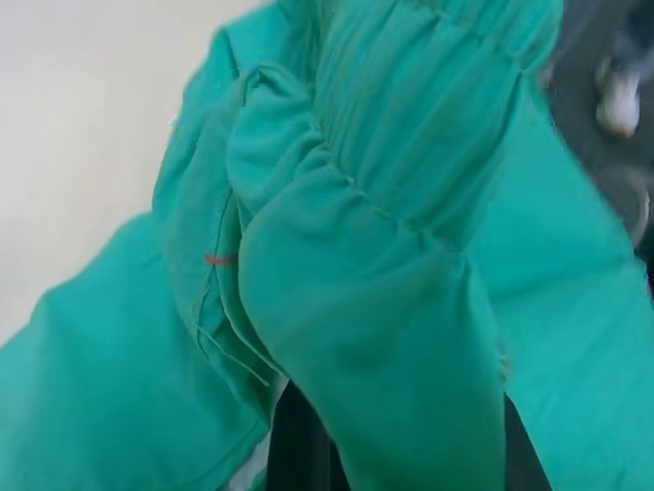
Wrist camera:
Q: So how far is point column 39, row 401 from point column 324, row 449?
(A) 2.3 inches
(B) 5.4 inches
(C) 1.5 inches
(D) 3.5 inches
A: B
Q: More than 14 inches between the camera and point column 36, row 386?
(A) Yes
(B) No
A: B
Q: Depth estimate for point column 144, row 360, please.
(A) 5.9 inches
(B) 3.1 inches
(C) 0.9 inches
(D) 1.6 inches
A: A
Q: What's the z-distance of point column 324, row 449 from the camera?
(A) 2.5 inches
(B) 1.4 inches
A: A
